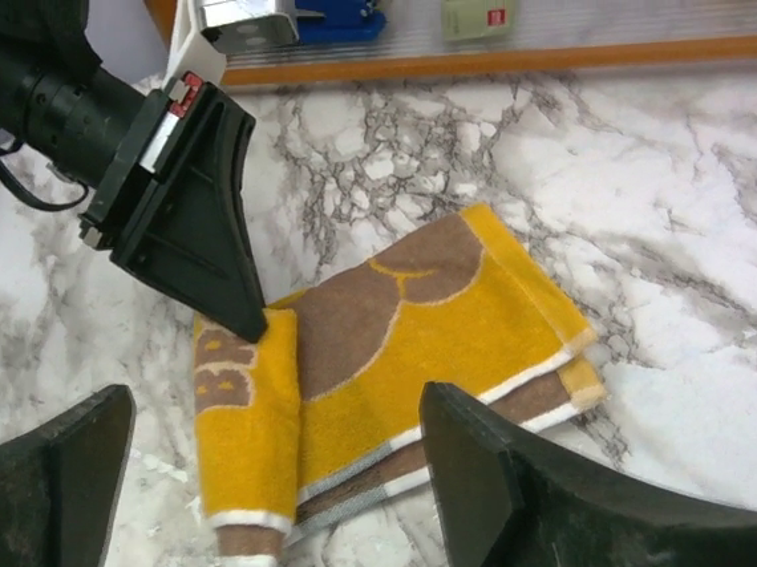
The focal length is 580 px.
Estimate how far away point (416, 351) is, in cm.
30.3
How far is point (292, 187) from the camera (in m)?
0.435
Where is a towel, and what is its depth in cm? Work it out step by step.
Location: (450, 312)
Edges: (200, 465), (548, 280)
Apparent size = sqrt((548 - 200)^2 + (465 - 280)^2) = 394 px
True size ≈ 19.1 cm
Distance = focal length * true size / apparent size = 580 * 19.1 / 394 = 28.1 cm
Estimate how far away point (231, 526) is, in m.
0.251
